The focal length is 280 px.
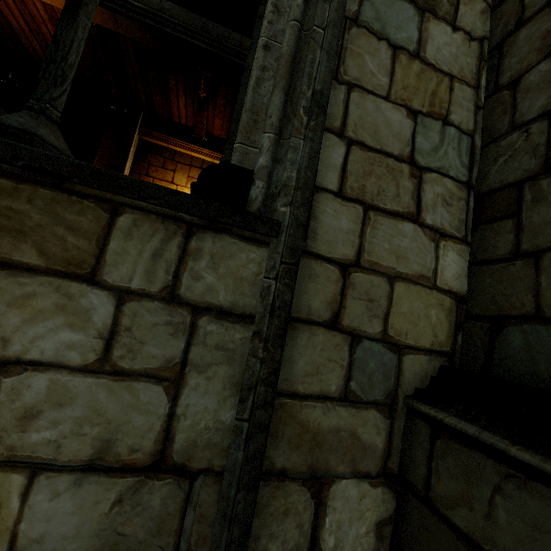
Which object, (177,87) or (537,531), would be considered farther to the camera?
(177,87)

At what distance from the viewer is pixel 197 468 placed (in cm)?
117

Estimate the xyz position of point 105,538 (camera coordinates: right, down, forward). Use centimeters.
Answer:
(-65, 101, 106)

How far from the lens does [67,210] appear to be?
1.11m

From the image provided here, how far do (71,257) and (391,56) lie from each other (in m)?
2.08

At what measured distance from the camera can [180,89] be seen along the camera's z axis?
6.66 m

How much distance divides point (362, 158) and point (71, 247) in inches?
58.6

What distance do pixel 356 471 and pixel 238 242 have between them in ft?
4.23

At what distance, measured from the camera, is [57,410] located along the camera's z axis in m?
1.05

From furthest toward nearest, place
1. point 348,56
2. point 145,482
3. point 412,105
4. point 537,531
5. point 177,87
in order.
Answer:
point 177,87, point 412,105, point 348,56, point 145,482, point 537,531

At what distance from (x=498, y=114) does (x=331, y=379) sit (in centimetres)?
196

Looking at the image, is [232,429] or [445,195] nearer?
[232,429]

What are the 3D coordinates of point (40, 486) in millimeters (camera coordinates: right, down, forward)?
(-864, 778, 1015)

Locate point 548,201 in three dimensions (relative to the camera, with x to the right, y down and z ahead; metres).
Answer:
(1.36, -0.37, 1.37)

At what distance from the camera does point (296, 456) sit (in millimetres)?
1299

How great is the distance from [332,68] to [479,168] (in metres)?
1.15

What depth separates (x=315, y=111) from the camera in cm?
143

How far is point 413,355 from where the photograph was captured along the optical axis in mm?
1531

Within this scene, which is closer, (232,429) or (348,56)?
(232,429)

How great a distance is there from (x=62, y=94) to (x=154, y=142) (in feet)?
24.7

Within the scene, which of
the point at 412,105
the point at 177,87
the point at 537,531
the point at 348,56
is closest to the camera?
the point at 537,531

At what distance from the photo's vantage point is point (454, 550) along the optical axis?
3.64ft

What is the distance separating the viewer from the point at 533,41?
5.38 ft
